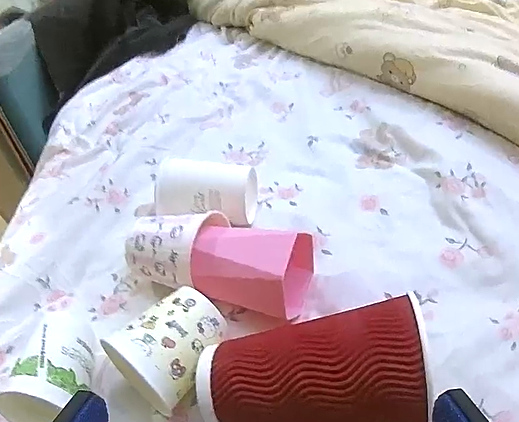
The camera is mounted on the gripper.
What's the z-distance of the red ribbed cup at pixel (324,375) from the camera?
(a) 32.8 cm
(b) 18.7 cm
(b)
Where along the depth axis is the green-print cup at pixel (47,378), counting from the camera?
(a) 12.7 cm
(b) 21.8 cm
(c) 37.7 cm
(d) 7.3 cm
(b)
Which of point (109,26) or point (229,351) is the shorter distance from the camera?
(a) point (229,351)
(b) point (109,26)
(a)
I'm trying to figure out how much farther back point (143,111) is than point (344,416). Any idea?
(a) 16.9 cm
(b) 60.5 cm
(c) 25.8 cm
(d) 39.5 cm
(d)
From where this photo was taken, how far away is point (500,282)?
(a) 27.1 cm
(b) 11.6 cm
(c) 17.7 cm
(a)
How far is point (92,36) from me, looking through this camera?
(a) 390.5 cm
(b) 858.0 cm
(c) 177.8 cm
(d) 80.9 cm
(d)
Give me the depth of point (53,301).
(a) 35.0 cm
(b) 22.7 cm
(a)
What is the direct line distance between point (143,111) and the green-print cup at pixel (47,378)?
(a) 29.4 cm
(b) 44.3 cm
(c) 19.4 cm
(b)
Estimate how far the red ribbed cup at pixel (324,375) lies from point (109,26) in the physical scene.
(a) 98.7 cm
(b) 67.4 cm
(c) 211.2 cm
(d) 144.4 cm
(a)
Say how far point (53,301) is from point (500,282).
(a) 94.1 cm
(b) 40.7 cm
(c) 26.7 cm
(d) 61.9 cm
(b)
